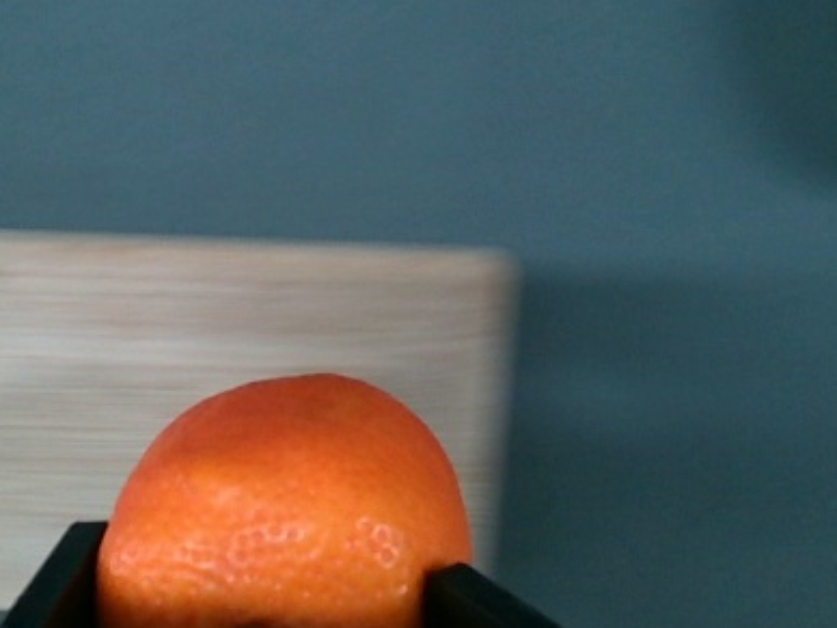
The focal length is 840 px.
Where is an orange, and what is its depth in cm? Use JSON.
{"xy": [281, 525], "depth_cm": 13.0}
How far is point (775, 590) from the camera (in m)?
0.297
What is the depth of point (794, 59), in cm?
25.5
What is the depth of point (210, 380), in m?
0.256
